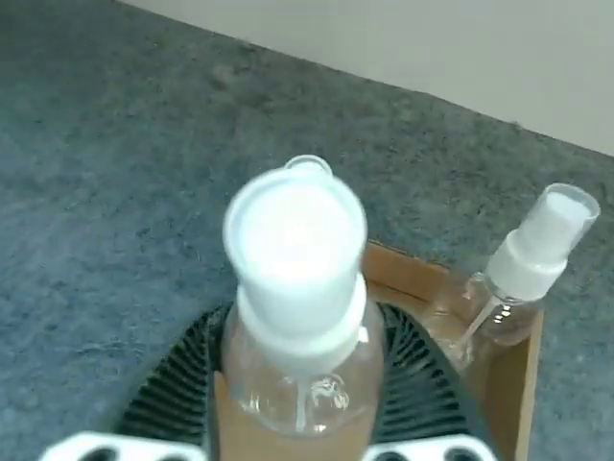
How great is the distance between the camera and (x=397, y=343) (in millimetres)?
102

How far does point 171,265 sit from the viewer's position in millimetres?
277

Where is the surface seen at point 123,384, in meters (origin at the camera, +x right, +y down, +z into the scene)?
(-0.108, 0.085, 0.241)

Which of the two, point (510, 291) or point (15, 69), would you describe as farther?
point (15, 69)

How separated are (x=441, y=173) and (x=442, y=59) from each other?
88 mm

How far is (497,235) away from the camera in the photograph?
0.983 feet

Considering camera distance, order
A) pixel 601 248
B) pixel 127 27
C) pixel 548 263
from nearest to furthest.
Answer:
1. pixel 548 263
2. pixel 601 248
3. pixel 127 27

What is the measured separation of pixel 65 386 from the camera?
0.240 meters

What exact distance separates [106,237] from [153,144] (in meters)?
0.081

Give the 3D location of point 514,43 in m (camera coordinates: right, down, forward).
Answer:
(0.137, -0.130, 0.302)

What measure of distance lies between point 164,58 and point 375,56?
17.8cm

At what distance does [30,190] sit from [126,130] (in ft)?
0.256

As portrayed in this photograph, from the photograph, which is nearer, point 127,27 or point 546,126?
point 546,126

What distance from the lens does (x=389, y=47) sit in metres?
0.341

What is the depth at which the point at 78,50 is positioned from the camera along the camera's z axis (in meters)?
0.370

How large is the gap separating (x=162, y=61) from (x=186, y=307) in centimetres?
22.2

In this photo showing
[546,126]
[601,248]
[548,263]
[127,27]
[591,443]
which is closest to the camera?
[548,263]

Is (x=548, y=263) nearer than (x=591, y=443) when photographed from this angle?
Yes

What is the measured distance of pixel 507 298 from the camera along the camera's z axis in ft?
0.561

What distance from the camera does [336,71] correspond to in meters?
0.372

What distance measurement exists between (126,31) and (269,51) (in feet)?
0.420

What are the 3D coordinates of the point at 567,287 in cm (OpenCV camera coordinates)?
(16.2, 3.7, 28.3)

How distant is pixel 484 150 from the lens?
33.7cm
